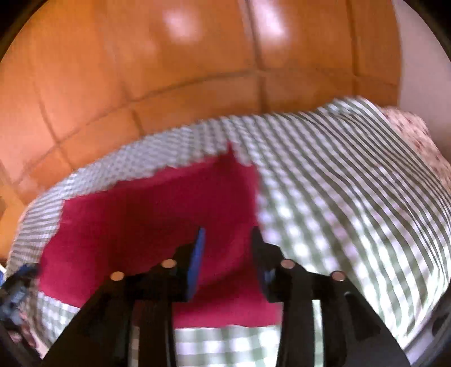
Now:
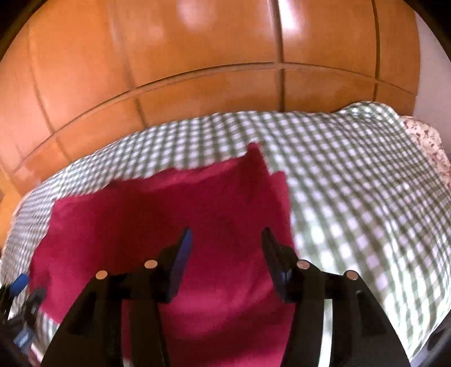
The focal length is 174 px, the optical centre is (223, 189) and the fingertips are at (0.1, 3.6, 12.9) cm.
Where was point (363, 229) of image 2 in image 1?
[332, 207]
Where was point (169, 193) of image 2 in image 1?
[164, 186]
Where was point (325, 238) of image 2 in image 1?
[292, 215]
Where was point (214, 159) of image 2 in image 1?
[201, 158]
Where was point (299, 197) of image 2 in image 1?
[270, 183]
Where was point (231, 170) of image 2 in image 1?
[213, 166]
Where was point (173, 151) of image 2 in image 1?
[168, 154]
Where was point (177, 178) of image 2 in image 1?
[172, 175]
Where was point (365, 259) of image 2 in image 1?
[333, 233]
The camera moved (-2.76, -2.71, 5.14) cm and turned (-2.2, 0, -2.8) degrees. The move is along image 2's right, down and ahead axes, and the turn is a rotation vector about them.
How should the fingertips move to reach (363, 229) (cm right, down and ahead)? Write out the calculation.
Same point in image 1: (332, 207)
Lens distortion: too large to triangulate
Estimated depth ~ 17.4 cm
Right of the camera ~ 18.9 cm
Down from the camera ~ 5.3 cm
Offset = (right, down, depth) - fingertips = (18.9, 5.3, 17.4) - (0.1, 3.6, 12.9) = (18.8, 1.7, 4.5) cm
Between the fingers? no
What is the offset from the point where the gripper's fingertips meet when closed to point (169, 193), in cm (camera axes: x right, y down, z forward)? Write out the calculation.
Same point in image 1: (164, 186)
Lens distortion: small
Corrected for the turn = (164, 186) rotated by (2.2, 0, 2.8) degrees = (164, 176)
Shift in y = 176 - 193 = -17 px
Pixels from centre = 176 - 189 = -13 px
Depth = (focal length * move down - pixels from centre * move ahead) / shift = (174 * (-2.71) - (-13) * 5.14) / (-17) = (-471.54 - (-66.82)) / (-17) = -404.72 / (-17) = 23.8 cm
Right of the camera ~ -7.6 cm
Down from the camera ~ 0.5 cm
Offset = (right, down, depth) - fingertips = (-7.6, 0.5, 23.8) - (0.1, 3.6, 12.9) = (-7.7, -3.1, 10.9) cm
Between the fingers? no
